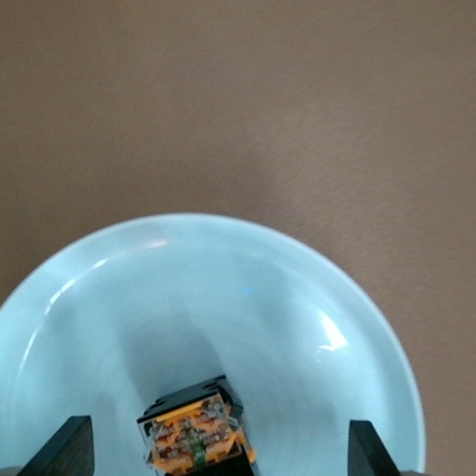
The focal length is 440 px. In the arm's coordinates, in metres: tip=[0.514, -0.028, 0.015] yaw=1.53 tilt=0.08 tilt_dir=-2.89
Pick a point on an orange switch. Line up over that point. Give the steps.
Orange switch: at (200, 450)
Spot straight below the gripper: (225, 430)
Offset right in the image ~ -0.008 m
Offset up in the image ~ -0.002 m
Image right, in the arm's axes = (cos(yaw), sin(yaw)) = (cos(1.53), sin(1.53)) = (0.041, 0.999)
Image up, in the arm's axes = (-sin(yaw), cos(yaw)) = (-0.999, 0.041)
Move = offset right * image right + offset up * image up = -0.008 * (0.041, 0.999) + (-0.002) * (-0.999, 0.041) = (0.002, -0.008) m
Goal = tip + move = (0.514, -0.028) + (0.002, -0.008) = (0.516, -0.036) m
Distance to move = sqrt(0.002**2 + (-0.008)**2) = 0.008 m
Already lined up (within 0.02 m)? 0.008 < 0.02, so yes
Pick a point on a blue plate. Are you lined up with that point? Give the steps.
Blue plate: at (116, 326)
Spot straight below the gripper: (225, 430)
Offset right in the image ~ -0.047 m
Offset up in the image ~ 0.036 m
Image right, in the arm's axes = (cos(yaw), sin(yaw)) = (cos(1.53), sin(1.53)) = (0.041, 0.999)
Image up, in the arm's axes = (-sin(yaw), cos(yaw)) = (-0.999, 0.041)
Move = offset right * image right + offset up * image up = -0.047 * (0.041, 0.999) + 0.036 * (-0.999, 0.041) = (-0.038, -0.045) m
Goal = tip + move = (0.514, -0.028) + (-0.038, -0.045) = (0.476, -0.073) m
Distance to move = sqrt((-0.038)**2 + (-0.045)**2) = 0.059 m
Lined up (within 0.02 m)? 0.059 >= 0.02, so no
